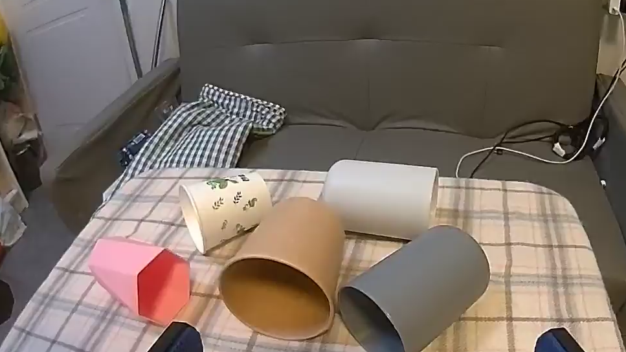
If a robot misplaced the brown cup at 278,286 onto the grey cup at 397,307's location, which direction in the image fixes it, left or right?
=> Left
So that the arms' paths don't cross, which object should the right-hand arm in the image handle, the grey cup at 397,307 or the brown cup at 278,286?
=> The grey cup
